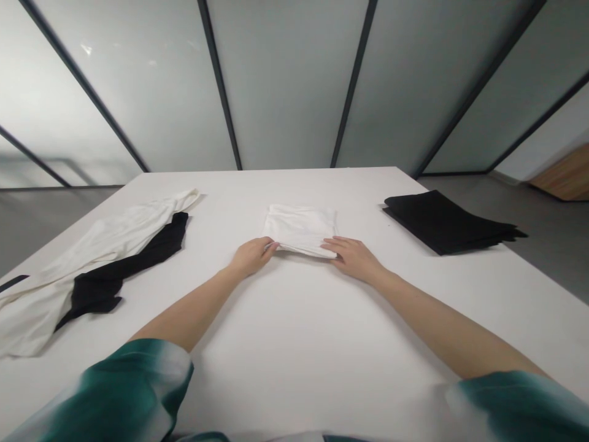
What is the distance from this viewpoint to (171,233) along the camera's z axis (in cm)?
51.4

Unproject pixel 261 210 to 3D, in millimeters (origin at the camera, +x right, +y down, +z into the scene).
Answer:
(-111, -45, 620)

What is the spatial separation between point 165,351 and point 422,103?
2.435 m

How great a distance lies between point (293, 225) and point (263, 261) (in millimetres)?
180

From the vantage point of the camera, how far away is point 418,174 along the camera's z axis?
2.564 m

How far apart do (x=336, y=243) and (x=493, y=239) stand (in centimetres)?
38.0

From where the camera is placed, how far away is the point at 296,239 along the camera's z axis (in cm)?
49.1

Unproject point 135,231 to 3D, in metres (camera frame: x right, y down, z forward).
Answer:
(-0.436, 0.040, 0.485)

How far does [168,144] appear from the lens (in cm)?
168.1

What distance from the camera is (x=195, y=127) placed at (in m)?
1.579

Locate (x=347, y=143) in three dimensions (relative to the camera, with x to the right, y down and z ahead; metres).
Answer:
(0.509, -1.002, 1.927)

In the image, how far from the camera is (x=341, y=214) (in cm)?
61.3

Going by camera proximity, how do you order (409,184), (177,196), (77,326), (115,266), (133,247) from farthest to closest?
(409,184)
(177,196)
(133,247)
(115,266)
(77,326)

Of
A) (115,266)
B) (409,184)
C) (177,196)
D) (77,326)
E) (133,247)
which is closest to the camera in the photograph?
(77,326)

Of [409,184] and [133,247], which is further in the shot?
[409,184]

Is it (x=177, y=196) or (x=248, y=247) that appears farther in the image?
(x=177, y=196)

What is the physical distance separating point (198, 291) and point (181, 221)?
0.326 metres

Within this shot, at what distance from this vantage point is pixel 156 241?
48.8cm

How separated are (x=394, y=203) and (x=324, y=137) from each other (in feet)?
4.983

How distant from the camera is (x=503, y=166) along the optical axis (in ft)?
8.991

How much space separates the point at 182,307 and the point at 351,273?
1.078 ft

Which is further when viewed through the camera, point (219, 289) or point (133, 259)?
point (133, 259)

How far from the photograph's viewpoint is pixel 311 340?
30.8cm
